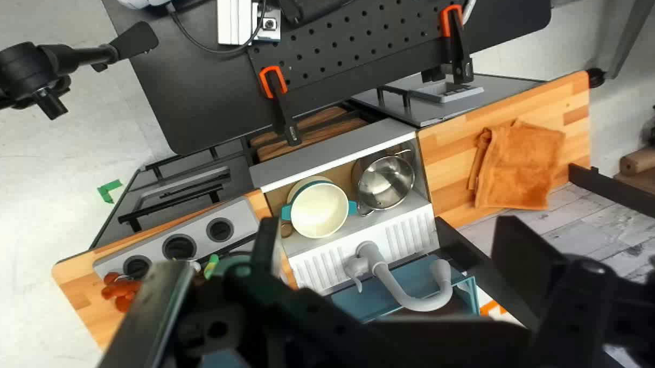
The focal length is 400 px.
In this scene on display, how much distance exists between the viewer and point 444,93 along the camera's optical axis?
1011 millimetres

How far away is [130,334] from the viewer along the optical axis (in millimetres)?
85

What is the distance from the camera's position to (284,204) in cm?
84.2

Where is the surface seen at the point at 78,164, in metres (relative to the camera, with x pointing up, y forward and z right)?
(0.061, 1.230, -0.779)

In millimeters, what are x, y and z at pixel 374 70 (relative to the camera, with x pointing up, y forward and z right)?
(164, 575, 67)

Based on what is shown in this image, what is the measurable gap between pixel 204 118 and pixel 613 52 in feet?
6.221

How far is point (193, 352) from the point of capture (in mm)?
99

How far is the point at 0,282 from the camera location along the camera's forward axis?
1293 millimetres

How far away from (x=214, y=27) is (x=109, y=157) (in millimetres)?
927

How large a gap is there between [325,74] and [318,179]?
0.999 ft

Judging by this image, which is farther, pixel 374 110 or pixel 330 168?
pixel 374 110

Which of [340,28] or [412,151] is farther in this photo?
[412,151]

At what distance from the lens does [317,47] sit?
53.9 centimetres

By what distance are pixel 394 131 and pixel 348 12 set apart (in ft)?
1.254

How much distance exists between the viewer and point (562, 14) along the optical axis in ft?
5.228

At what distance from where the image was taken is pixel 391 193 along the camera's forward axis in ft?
2.887

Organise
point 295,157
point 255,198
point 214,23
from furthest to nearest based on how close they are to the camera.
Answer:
point 295,157
point 255,198
point 214,23

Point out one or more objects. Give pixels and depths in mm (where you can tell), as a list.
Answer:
- grey faucet (382, 270): 777 mm
- wooden bench (446, 161): 814 mm
- white drainboard (411, 233): 844 mm
- sink (405, 279)
- steel pot (387, 182): 873 mm
- folded orange towel (522, 166): 842 mm
